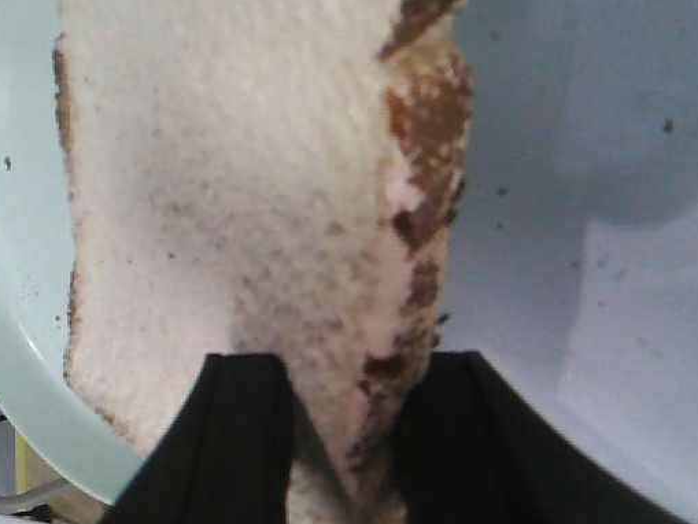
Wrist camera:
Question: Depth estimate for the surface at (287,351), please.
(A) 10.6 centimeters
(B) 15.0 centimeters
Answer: (A) 10.6 centimeters

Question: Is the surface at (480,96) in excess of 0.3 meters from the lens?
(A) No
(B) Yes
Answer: (A) No

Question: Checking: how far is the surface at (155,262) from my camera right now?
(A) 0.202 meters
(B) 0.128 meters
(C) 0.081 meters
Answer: (B) 0.128 meters

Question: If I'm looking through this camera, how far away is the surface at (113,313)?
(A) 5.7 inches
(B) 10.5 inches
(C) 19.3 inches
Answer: (A) 5.7 inches

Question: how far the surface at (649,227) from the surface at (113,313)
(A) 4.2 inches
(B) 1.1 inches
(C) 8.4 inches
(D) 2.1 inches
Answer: (A) 4.2 inches

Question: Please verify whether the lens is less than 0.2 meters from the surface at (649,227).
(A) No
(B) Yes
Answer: (B) Yes

